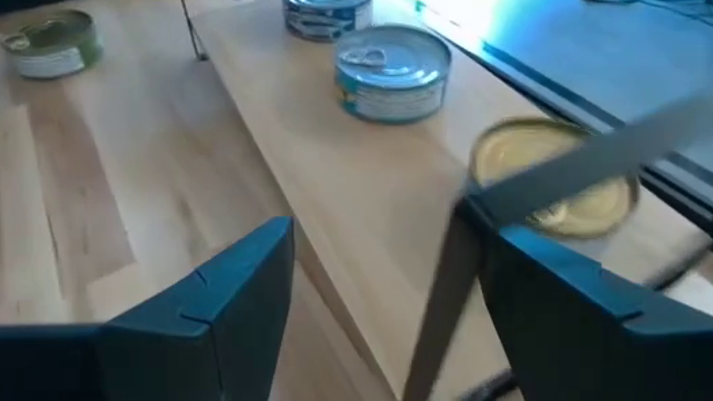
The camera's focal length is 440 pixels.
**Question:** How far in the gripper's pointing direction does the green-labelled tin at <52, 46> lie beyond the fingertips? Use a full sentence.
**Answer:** Depth-wise, along the approach, the green-labelled tin at <52, 46> lies in front of the fingers by 33.4 cm.

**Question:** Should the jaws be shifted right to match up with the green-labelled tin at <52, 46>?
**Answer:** No

